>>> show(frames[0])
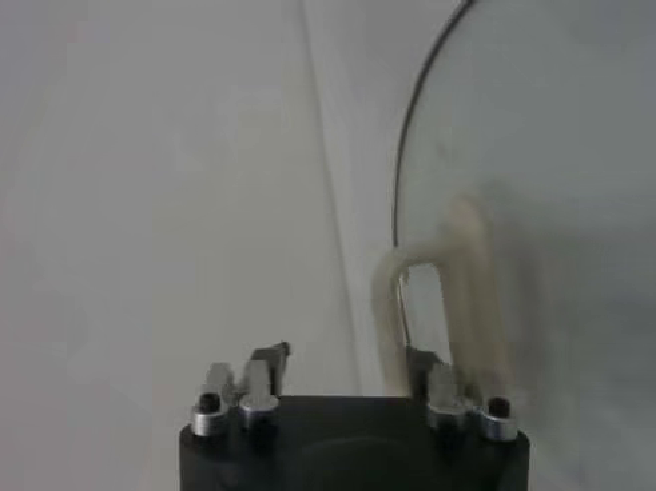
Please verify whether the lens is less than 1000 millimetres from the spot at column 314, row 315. Yes.
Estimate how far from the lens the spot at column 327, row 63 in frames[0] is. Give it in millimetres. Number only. 436
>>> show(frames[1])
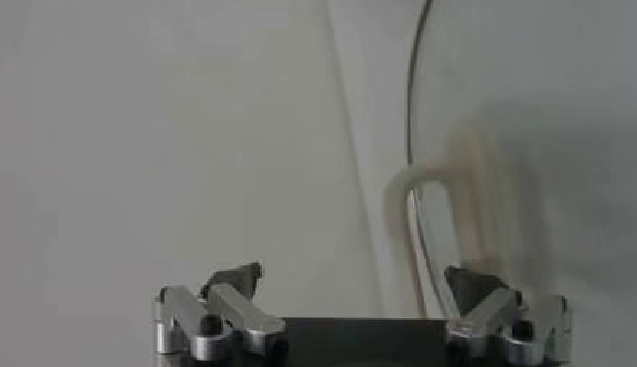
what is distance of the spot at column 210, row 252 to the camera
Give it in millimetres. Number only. 503
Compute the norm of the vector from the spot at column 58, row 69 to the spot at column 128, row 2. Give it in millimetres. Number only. 99
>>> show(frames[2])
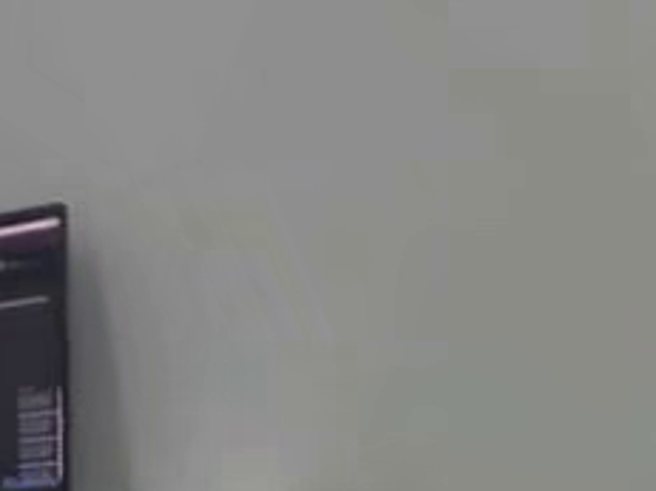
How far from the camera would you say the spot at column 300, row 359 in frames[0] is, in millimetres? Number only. 480
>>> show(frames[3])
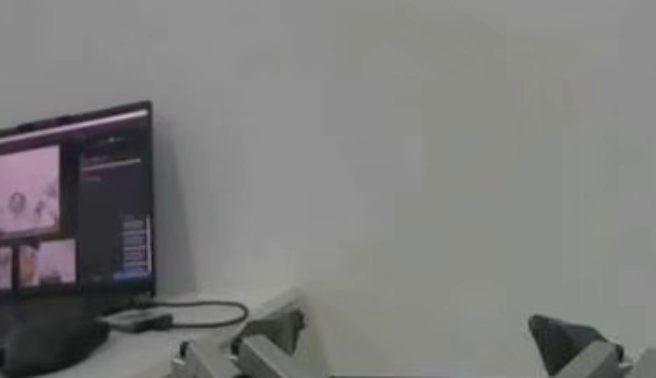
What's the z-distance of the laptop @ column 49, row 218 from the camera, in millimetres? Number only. 800
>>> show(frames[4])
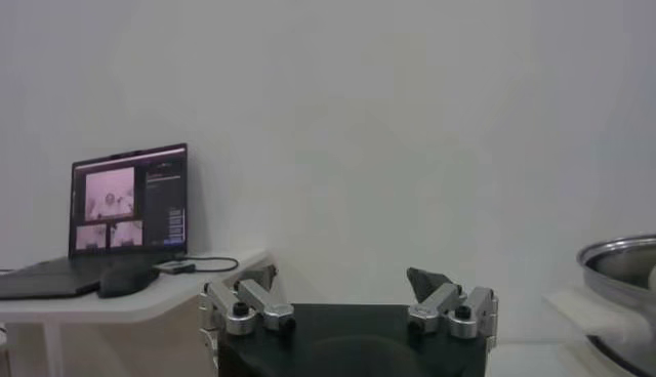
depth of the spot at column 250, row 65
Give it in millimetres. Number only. 740
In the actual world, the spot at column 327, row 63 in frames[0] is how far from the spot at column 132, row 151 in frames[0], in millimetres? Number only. 219
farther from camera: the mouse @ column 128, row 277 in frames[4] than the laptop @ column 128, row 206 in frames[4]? No.
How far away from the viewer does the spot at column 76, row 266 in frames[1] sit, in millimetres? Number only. 491
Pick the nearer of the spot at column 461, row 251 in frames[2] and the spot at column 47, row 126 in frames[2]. spot at column 461, row 251 in frames[2]
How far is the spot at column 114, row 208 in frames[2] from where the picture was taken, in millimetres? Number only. 784
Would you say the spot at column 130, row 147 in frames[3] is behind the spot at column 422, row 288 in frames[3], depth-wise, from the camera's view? Yes.
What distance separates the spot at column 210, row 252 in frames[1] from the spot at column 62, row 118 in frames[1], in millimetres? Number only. 202
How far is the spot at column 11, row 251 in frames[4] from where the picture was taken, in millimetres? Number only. 906
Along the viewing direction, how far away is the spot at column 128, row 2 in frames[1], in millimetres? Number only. 489
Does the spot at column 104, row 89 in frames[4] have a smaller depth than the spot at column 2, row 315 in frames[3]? No.
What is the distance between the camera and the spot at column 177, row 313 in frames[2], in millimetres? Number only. 752
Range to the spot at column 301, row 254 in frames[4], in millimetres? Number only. 700
